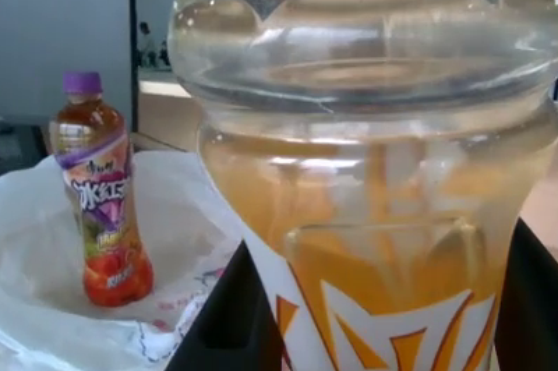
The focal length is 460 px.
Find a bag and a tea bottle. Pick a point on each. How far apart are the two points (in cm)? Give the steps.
Bag: at (32, 324), depth ≈ 35.2 cm
Tea bottle: at (101, 205), depth ≈ 40.9 cm
Offset across the image ≈ 9.7 cm
Depth offset = 40.9 - 35.2 = 5.7 cm
Straight-line distance = √(offset across the image² + depth offset²) = √(9.7² + 5.7²) = 11.3 cm
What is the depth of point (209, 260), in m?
0.527
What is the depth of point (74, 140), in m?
0.386
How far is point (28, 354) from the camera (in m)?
0.334
